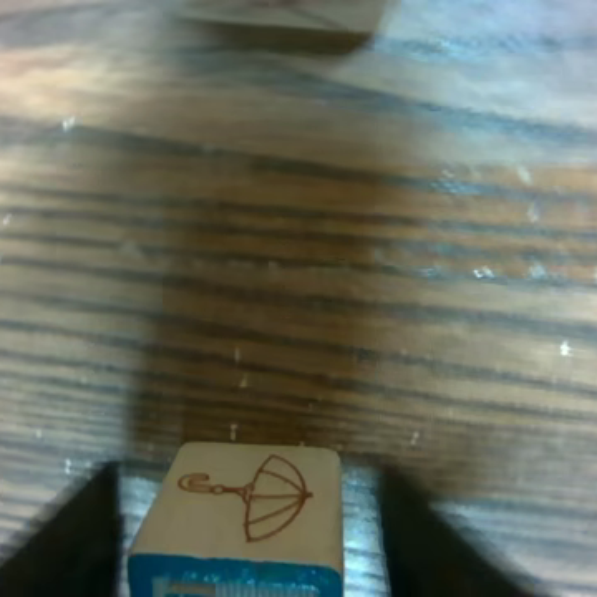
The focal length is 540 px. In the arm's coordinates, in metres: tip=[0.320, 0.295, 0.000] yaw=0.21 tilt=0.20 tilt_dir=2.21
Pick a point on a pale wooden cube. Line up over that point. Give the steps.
Pale wooden cube: at (241, 531)
Going straight down, the gripper lands at: (262, 493)
Offset right in the picture ≈ -0.002 m
Offset up in the picture ≈ 0.006 m (measured parallel to the ground, though from here the point appears below the landing spot)
Picture right, in the arm's axes = (cos(yaw), sin(yaw)) = (cos(0.21), sin(0.21)) = (0.978, 0.208)
Picture up, in the arm's axes = (-sin(yaw), cos(yaw)) = (-0.208, 0.978)
Move = offset right · picture right + offset up · picture up = -0.002 · (0.978, 0.208) + 0.006 · (-0.208, 0.978) = (-0.003, 0.005) m
Target = tip + move = (0.320, 0.295) + (-0.003, 0.005) = (0.317, 0.300) m
Distance to move = √((-0.003)² + 0.005²) = 0.006 m
Lined up before moving (within 0.02 m)? 0.006 < 0.02, so yes
